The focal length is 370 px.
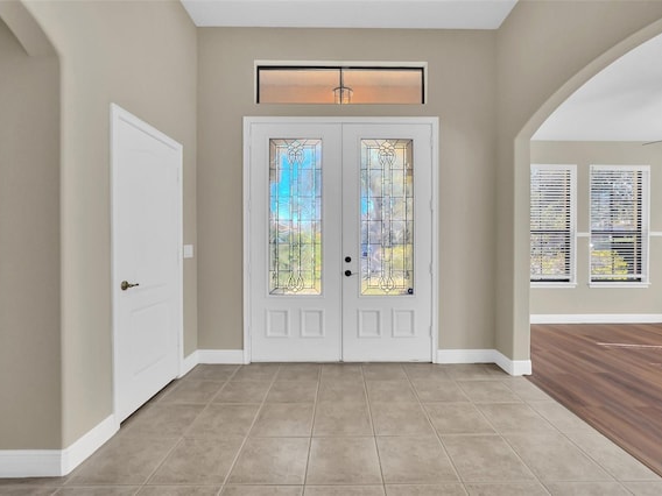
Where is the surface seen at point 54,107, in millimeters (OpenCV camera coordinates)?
(-1484, -756, 2038)

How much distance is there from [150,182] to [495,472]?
121 inches

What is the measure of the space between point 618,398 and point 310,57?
165 inches

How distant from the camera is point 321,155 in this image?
12.5 ft

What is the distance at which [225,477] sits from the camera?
6.63 ft

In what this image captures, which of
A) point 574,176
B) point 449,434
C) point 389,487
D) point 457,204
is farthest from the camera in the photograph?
point 574,176

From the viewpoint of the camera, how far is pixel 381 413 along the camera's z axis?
2.72 metres

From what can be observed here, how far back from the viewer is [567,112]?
15.1 ft

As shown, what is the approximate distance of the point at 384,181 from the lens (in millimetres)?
3810

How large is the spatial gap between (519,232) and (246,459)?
2.93 m

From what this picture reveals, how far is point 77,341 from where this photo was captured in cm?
215

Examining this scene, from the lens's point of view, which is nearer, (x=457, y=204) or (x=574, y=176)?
(x=457, y=204)

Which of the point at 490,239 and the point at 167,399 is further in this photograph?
the point at 490,239

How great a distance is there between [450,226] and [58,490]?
3.53 metres

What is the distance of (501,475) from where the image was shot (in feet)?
6.49

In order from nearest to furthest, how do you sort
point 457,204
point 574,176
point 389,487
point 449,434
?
point 389,487 < point 449,434 < point 457,204 < point 574,176

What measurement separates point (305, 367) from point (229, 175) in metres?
2.11

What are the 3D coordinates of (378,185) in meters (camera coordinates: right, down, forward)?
(0.49, -0.65, 3.81)

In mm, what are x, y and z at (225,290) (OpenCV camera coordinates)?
(-1085, 438, 3856)

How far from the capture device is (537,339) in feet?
15.7

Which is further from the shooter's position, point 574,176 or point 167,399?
point 574,176

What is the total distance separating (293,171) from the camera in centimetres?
384

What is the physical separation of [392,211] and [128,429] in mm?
2864
